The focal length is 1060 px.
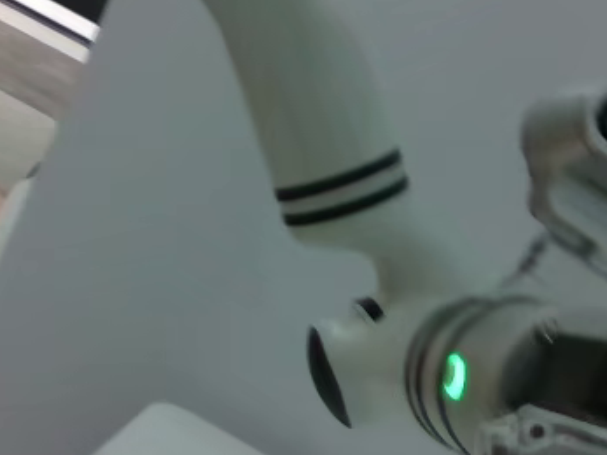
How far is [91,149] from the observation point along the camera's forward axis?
75.6cm

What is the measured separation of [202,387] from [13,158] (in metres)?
3.172

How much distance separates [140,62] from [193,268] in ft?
0.486

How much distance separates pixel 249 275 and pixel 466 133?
18.0 centimetres

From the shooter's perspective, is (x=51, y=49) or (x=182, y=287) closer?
(x=182, y=287)

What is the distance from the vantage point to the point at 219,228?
2.458ft

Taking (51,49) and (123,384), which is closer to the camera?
(123,384)

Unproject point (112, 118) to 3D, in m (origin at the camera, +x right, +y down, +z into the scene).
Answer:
(-0.134, -0.077, 0.750)

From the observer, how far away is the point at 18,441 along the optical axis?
796 millimetres

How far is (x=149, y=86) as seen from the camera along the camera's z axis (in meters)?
0.743

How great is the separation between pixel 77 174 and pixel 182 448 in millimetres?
216

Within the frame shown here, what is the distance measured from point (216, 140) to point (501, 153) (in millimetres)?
195

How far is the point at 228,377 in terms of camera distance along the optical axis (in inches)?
30.06

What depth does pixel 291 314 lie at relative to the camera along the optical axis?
750 mm

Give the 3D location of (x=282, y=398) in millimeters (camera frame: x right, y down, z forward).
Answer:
(-15, 124, 759)

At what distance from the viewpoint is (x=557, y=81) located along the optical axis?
0.708 meters

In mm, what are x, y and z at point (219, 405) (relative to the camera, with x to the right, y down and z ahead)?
(-61, 130, 767)

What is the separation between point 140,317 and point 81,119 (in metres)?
0.147

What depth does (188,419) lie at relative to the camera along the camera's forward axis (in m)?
0.733

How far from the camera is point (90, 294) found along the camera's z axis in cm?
77.1

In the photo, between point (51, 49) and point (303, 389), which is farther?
point (51, 49)
